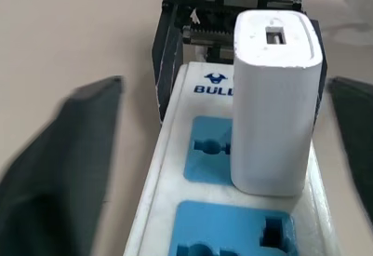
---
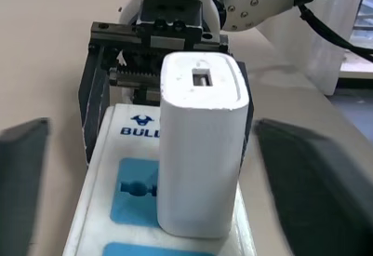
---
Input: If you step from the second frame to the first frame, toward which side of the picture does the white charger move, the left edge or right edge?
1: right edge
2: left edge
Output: 1: right edge
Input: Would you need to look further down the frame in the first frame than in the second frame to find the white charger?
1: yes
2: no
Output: 2: no
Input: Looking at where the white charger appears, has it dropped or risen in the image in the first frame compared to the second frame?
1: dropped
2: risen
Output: 2: risen
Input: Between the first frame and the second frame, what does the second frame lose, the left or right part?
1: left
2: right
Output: 1: left
